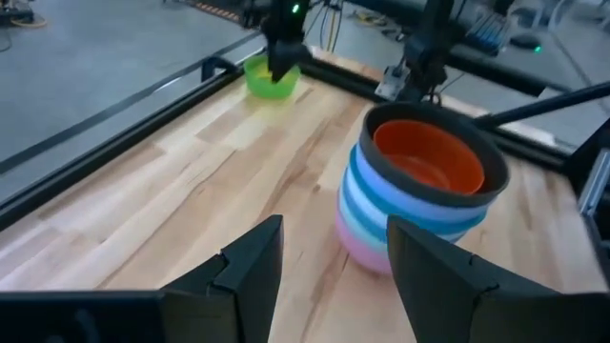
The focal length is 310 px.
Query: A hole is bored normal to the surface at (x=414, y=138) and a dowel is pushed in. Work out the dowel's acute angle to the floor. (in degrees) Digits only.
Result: 15
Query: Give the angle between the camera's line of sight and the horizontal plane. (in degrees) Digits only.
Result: 43
